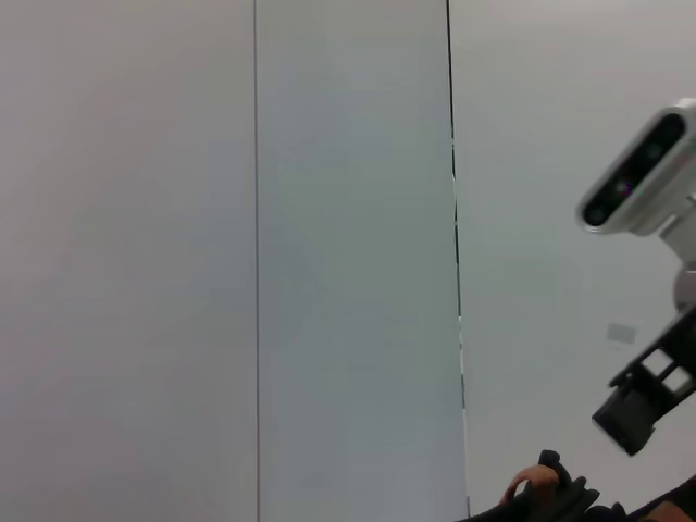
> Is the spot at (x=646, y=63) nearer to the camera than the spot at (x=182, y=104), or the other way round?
It looks like the spot at (x=182, y=104) is nearer.
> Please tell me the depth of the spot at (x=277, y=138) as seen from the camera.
I'd estimate 60.5 centimetres.
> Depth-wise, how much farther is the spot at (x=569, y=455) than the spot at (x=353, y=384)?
About 11.0 centimetres further away.
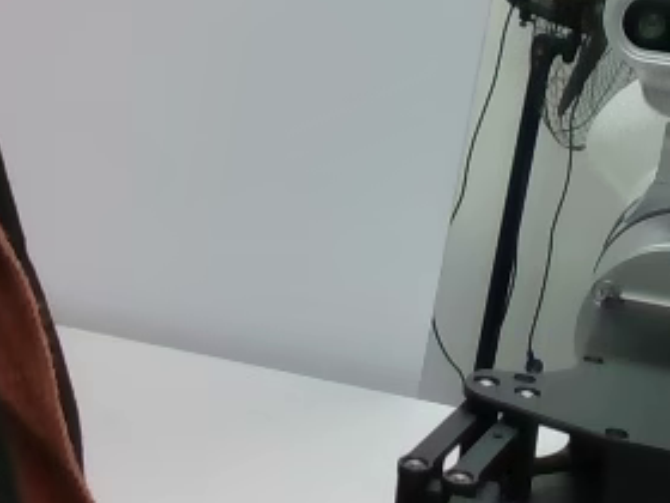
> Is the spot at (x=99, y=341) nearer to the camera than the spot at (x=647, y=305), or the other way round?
It looks like the spot at (x=647, y=305) is nearer.
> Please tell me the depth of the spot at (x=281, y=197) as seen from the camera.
I'd estimate 82.5 centimetres.
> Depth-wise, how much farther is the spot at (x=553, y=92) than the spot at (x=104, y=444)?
About 195.3 centimetres further away.
